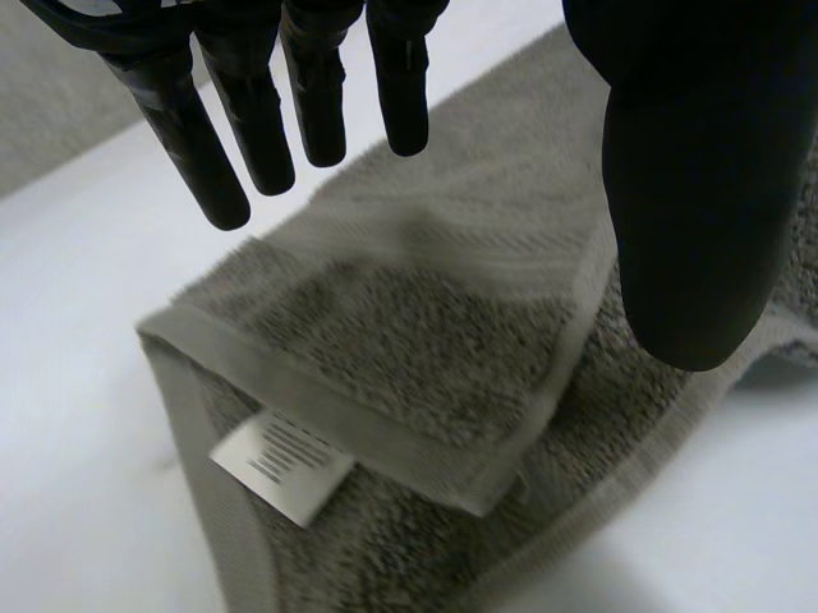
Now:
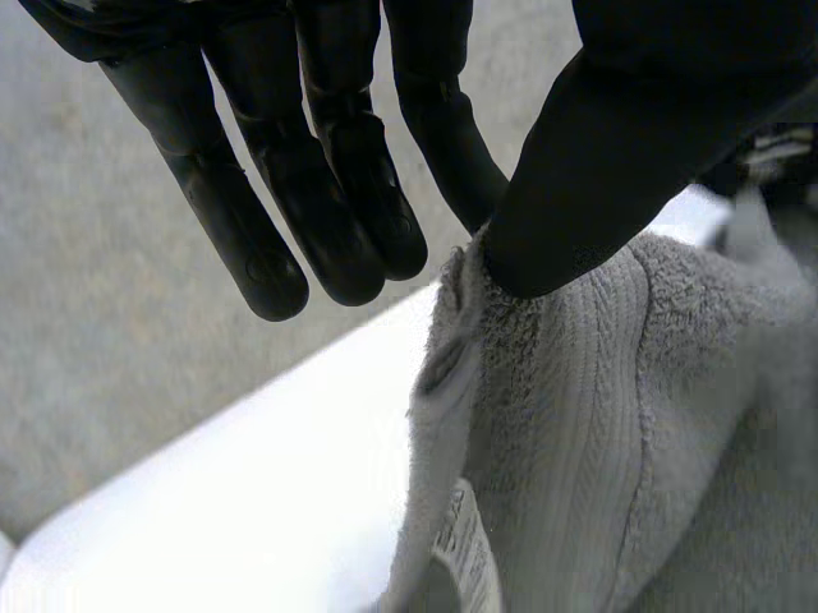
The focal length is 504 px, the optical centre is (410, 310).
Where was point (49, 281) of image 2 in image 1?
out of view
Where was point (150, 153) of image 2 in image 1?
out of view
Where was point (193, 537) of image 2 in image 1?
[76, 238]
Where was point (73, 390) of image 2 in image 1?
out of view
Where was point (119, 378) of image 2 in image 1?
out of view
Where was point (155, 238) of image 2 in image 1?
out of view
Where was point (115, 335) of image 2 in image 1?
out of view
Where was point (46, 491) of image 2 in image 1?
out of view
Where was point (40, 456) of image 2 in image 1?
out of view
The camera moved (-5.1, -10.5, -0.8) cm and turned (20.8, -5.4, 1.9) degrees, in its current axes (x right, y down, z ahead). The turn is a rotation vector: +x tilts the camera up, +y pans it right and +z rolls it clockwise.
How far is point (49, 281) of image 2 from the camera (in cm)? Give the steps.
Match in image 1: out of view, so can't triangulate
Depth ≈ 58.2 cm
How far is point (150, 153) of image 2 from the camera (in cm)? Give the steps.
Match in image 1: out of view, so can't triangulate
Depth ≈ 60.5 cm
